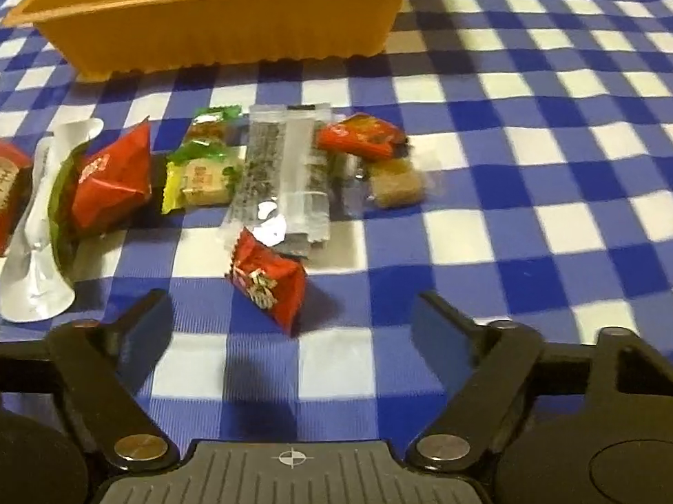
Query: What gripper opening do I need for the small red candy? In centimeters, please.
Result: 2.1 centimeters
Query: In this picture, how far from the camera is the small red candy? In centimeters, please.
Result: 18.3 centimeters
